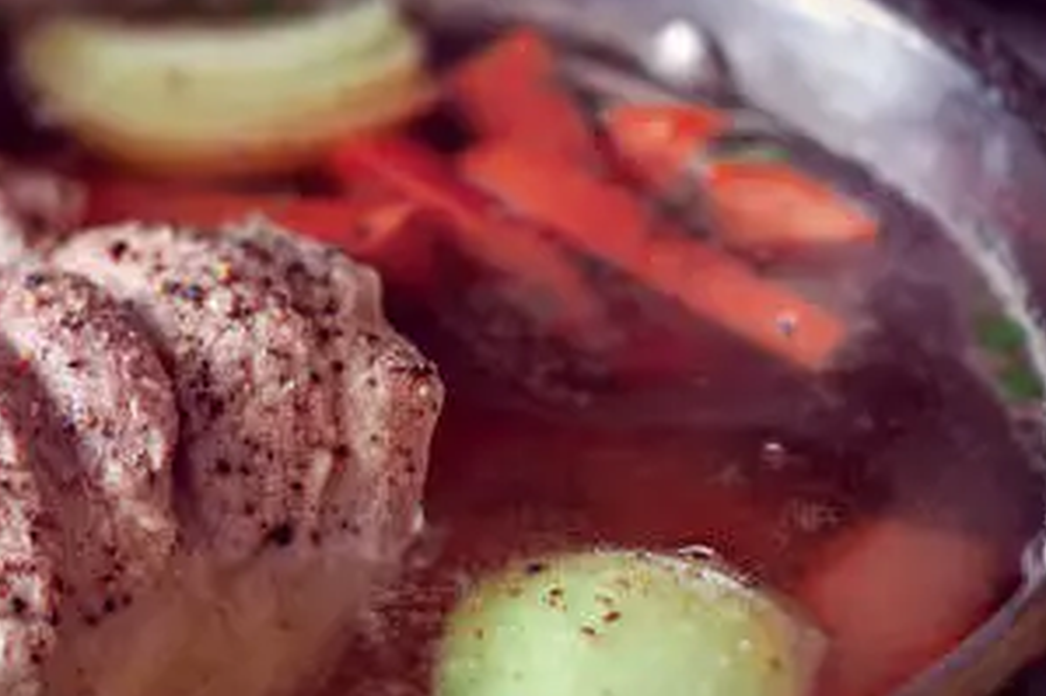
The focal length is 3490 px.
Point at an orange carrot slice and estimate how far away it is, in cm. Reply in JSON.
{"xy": [655, 253], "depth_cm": 55.7}
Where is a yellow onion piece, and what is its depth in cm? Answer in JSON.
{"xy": [225, 85], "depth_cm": 59.7}
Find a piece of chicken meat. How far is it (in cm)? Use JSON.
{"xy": [131, 470], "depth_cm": 48.0}
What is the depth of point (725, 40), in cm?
59.0
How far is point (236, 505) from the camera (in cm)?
49.1
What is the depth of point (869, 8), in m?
0.56
